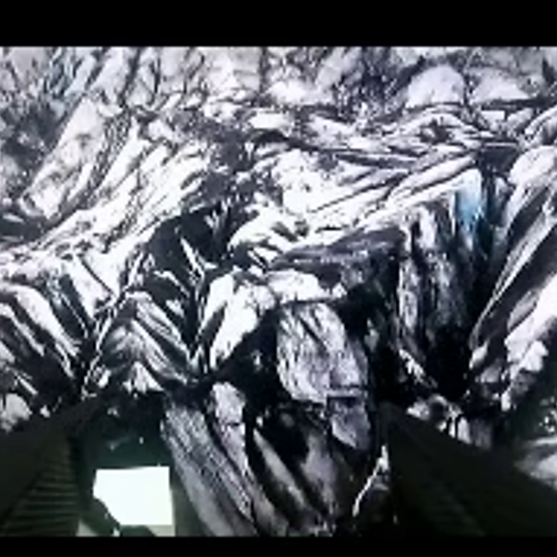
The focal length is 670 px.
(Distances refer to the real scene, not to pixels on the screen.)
From point (497, 121) to point (129, 91) it is 31.1 centimeters.
The range from the camera to point (88, 307) is 55.7 centimeters.
The distance from the camera to point (150, 214) is 57.0 centimeters.
